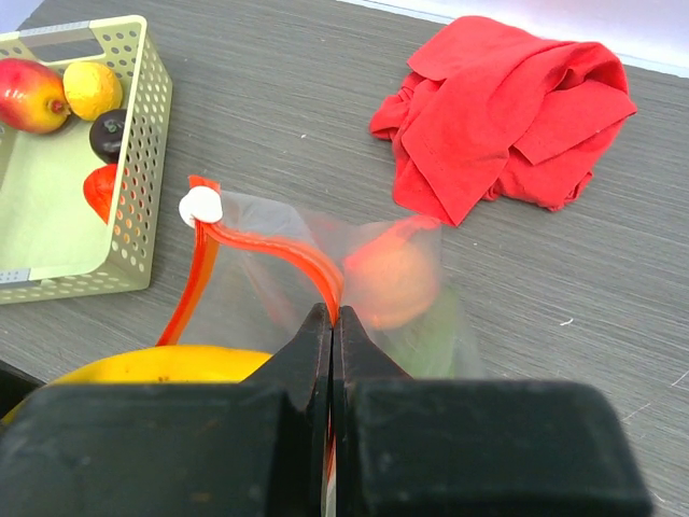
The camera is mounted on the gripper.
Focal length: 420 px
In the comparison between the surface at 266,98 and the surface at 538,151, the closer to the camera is the surface at 538,151.
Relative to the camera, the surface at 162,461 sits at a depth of 3.1 cm.
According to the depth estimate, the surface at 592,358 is 34.4 cm from the camera.
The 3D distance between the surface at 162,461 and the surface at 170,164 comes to 48.3 cm.
